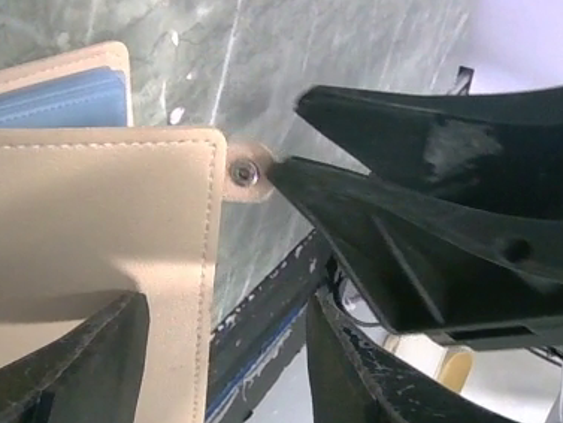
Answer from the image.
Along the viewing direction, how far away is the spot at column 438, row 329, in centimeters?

20.6 centimeters.

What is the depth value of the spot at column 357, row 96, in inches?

8.3 inches.

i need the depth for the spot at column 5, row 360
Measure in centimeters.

15.5 centimeters.

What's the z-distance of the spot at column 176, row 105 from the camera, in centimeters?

22.1 centimeters.

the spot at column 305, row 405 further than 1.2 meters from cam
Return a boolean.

False

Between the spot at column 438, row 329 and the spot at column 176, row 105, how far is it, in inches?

4.9 inches.

